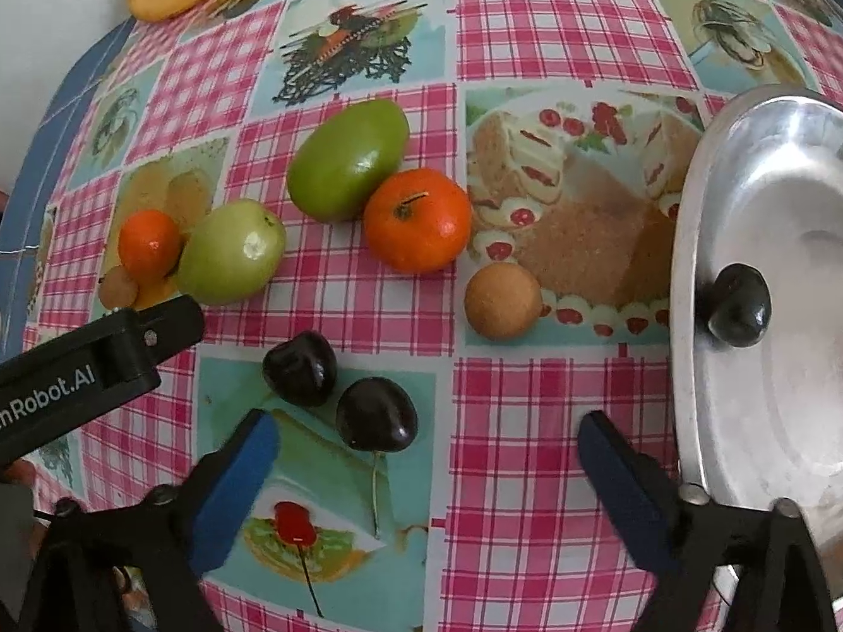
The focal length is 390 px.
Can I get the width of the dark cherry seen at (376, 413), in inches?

1.1 in.

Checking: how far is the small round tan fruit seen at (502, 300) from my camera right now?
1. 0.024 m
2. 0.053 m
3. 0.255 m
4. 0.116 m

4

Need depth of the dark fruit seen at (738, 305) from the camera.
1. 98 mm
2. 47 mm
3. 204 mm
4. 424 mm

1

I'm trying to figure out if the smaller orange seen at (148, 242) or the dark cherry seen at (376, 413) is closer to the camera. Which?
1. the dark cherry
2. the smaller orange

1

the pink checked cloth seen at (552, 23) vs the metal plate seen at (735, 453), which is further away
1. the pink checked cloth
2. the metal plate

1

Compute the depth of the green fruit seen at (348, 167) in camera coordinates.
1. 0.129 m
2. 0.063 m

1

